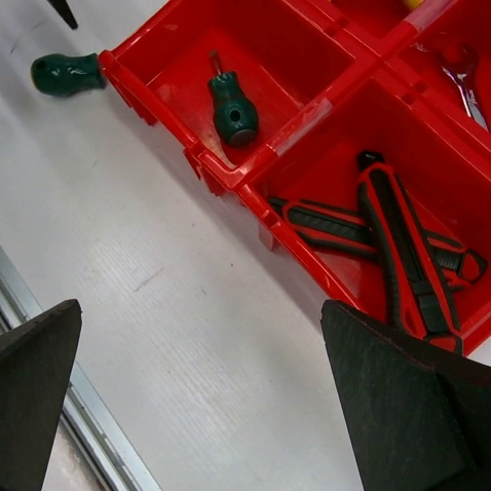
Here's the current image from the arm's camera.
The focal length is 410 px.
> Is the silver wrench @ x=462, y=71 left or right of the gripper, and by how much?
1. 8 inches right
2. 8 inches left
1
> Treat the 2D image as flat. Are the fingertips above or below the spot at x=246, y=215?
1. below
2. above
1
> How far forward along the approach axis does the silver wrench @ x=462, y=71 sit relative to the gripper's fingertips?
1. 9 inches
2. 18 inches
1
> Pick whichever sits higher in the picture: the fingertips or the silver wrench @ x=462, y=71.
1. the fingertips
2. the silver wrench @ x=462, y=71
2
